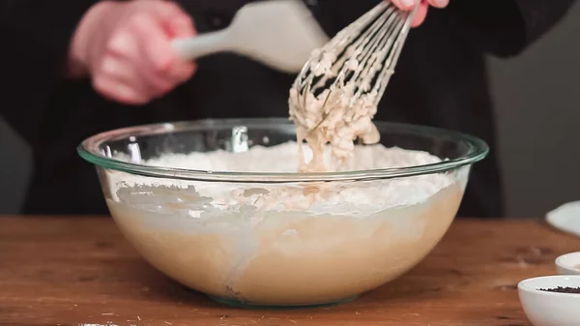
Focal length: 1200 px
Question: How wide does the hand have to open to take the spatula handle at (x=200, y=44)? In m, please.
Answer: 0.017 m

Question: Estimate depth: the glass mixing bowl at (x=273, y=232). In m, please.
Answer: 0.724 m

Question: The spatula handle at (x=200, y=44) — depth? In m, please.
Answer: 0.997 m

